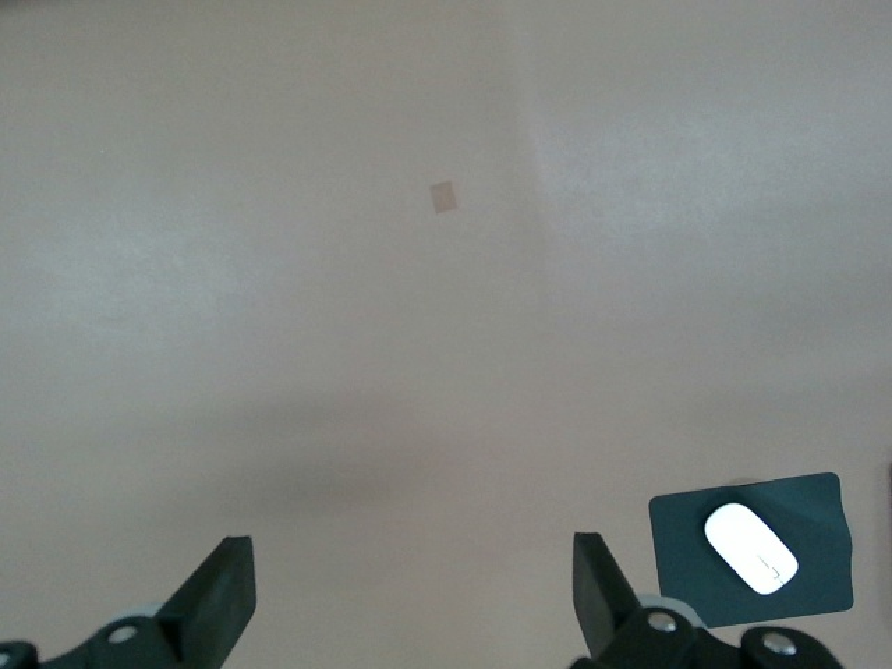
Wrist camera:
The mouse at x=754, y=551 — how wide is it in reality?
56 millimetres wide.
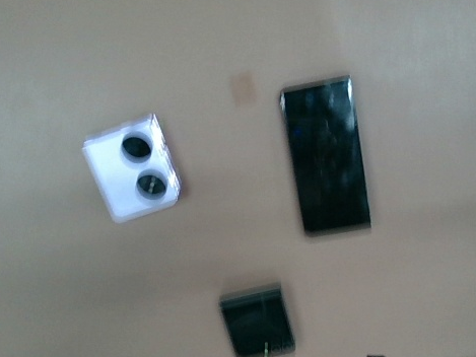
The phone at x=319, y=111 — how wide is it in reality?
71 millimetres wide.
